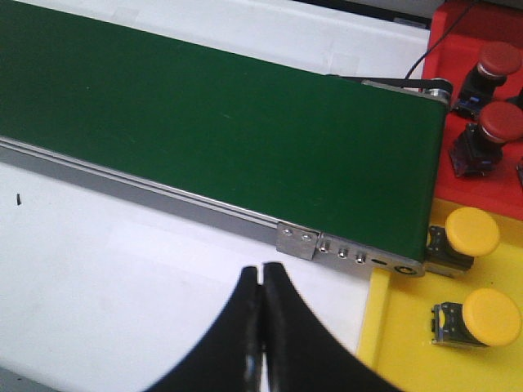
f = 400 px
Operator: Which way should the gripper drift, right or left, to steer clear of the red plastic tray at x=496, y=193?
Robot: left
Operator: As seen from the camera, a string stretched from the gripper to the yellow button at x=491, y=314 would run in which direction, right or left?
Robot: right
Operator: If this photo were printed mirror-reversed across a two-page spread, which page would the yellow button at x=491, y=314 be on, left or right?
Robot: left
